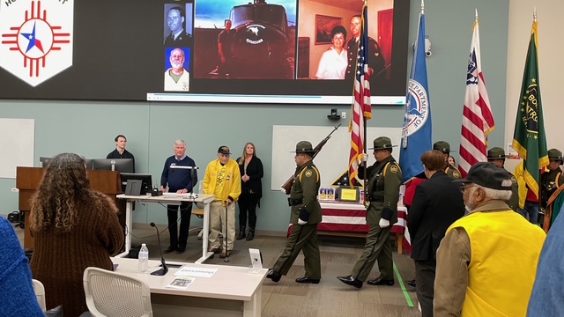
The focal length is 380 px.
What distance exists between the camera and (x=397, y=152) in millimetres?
6684

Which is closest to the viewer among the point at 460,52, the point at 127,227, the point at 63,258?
the point at 63,258

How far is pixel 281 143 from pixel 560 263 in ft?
21.0

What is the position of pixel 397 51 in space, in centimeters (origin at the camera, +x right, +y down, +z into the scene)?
(196, -182, 655)

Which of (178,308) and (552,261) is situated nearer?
(552,261)

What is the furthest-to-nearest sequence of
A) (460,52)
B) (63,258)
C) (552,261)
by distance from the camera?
(460,52)
(63,258)
(552,261)

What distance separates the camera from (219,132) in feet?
23.5

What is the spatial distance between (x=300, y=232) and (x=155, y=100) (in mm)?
4382

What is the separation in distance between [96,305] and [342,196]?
4594mm

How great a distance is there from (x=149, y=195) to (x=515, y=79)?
6.14m

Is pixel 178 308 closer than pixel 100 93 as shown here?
Yes

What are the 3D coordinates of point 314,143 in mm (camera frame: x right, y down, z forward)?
(574, -275, 6871)

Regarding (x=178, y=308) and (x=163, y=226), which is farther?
(x=163, y=226)

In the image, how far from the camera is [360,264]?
414 centimetres

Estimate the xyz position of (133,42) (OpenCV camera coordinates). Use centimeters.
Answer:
(-281, -219, 729)

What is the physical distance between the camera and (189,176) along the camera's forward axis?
589cm

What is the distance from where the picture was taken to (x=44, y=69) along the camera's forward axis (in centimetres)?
754

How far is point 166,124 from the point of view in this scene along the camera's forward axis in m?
7.31

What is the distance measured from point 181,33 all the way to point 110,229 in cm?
572

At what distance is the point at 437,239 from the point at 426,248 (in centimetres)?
11

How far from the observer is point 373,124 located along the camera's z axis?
6.75 meters

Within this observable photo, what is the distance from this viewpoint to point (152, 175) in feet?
24.1

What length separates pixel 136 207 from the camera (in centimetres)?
738
